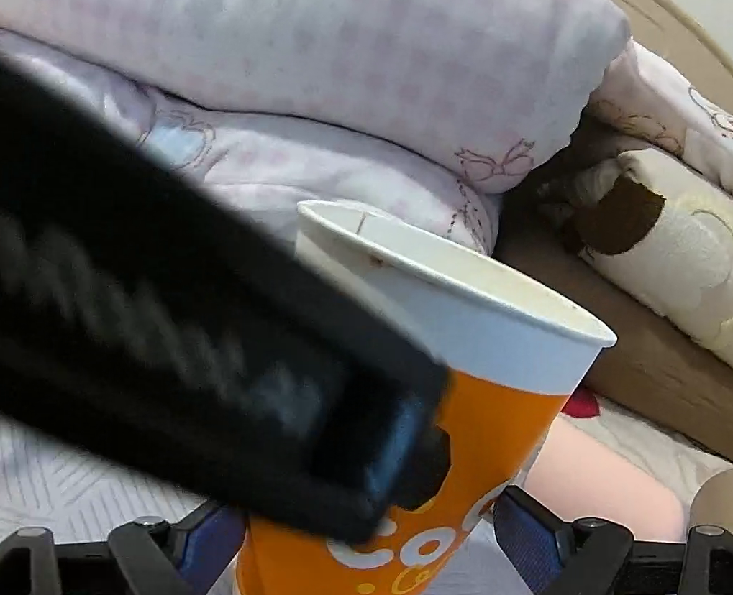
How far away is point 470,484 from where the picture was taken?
0.107m

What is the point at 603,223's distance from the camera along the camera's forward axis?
478 mm

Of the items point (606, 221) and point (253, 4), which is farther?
point (606, 221)

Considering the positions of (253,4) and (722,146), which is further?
(722,146)

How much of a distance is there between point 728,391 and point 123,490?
22.50 inches

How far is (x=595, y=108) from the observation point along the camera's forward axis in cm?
50.2

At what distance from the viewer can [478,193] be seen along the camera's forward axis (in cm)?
47.3

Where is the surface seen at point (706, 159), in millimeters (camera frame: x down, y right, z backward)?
(-151, 338, -451)

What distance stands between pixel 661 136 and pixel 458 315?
49.6 cm

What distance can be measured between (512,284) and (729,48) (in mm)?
999

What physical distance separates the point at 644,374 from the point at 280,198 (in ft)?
1.262

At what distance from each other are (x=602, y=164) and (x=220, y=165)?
1.225 feet

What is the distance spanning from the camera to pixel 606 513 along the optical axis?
0.765 ft

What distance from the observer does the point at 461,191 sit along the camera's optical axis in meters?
0.434

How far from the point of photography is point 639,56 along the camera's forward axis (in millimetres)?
447

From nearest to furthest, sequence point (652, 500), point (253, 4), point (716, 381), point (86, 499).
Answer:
point (86, 499)
point (652, 500)
point (253, 4)
point (716, 381)

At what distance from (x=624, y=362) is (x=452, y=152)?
27.0cm

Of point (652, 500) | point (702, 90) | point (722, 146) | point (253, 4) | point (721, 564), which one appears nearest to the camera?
point (721, 564)

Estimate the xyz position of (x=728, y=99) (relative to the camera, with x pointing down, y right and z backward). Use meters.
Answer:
(-0.379, 0.633, -0.747)

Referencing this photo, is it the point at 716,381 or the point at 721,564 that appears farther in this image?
the point at 716,381

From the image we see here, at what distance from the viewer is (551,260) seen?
0.519 meters

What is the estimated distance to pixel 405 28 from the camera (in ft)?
1.124

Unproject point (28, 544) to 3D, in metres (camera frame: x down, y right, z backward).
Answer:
(0.040, -0.058, -0.071)
